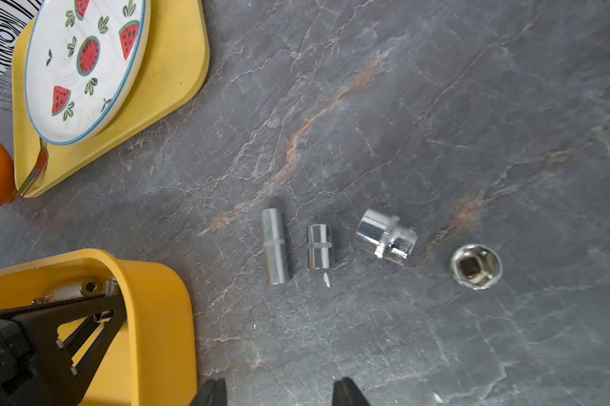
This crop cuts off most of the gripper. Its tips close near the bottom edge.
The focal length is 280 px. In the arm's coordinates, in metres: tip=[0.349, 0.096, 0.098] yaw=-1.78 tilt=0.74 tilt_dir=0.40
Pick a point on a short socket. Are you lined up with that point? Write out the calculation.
Short socket: pixel (383, 237)
Spot straight below the gripper: (345, 337)
Offset right in the picture ~ 0.026 m
Offset up in the picture ~ 0.055 m
Picture right, in the arm's axes = (cos(yaw), sin(yaw)) = (cos(-1.78), sin(-1.78)) = (-0.208, -0.978)
Picture up, in the arm's axes = (-sin(yaw), cos(yaw)) = (0.978, -0.208)
Move = offset right * picture right + offset up * picture up = 0.026 * (-0.208, -0.978) + 0.055 * (0.978, -0.208) = (0.048, -0.037) m
New position = tip + move = (0.349, 0.096) + (0.048, -0.037) = (0.397, 0.059) m
Distance to move = sqrt(0.048**2 + (-0.037)**2) = 0.061 m
Lined up (within 0.02 m)? 0.061 >= 0.02, so no
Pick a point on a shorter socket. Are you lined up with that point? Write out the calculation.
Shorter socket: pixel (318, 231)
Spot straight below the gripper: (345, 337)
Offset right in the picture ~ -0.012 m
Offset up in the picture ~ 0.060 m
Picture right, in the arm's axes = (cos(yaw), sin(yaw)) = (cos(-1.78), sin(-1.78)) = (-0.208, -0.978)
Picture up, in the arm's axes = (-sin(yaw), cos(yaw)) = (0.978, -0.208)
Move = offset right * picture right + offset up * picture up = -0.012 * (-0.208, -0.978) + 0.060 * (0.978, -0.208) = (0.061, -0.001) m
New position = tip + move = (0.349, 0.096) + (0.061, -0.001) = (0.410, 0.095) m
Distance to move = sqrt(0.061**2 + (-0.001)**2) = 0.061 m
Lined up (within 0.02 m)? 0.061 >= 0.02, so no
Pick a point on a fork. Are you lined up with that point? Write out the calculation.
Fork: pixel (40, 163)
Spot straight below the gripper: (345, 337)
Offset right in the picture ~ -0.366 m
Offset up in the picture ~ 0.154 m
Picture right, in the arm's axes = (cos(yaw), sin(yaw)) = (cos(-1.78), sin(-1.78)) = (-0.208, -0.978)
Picture up, in the arm's axes = (-sin(yaw), cos(yaw)) = (0.978, -0.208)
Move = offset right * picture right + offset up * picture up = -0.366 * (-0.208, -0.978) + 0.154 * (0.978, -0.208) = (0.227, 0.326) m
New position = tip + move = (0.349, 0.096) + (0.227, 0.326) = (0.576, 0.422) m
Distance to move = sqrt(0.227**2 + 0.326**2) = 0.397 m
Lined up (within 0.02 m)? 0.397 >= 0.02, so no
